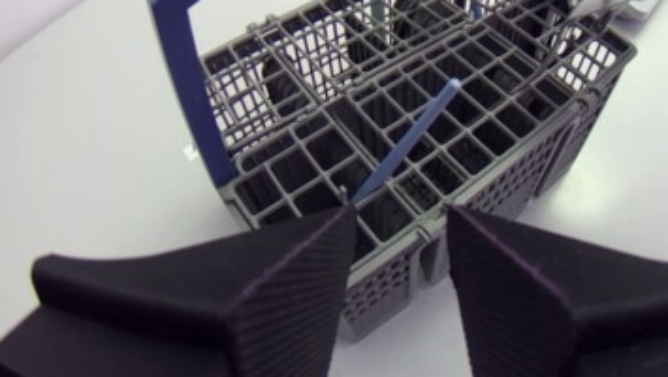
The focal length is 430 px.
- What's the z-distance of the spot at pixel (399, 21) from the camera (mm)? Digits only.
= 226
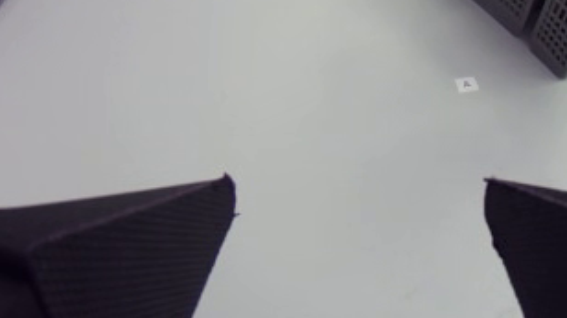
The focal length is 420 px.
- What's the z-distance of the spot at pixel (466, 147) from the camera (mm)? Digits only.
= 293
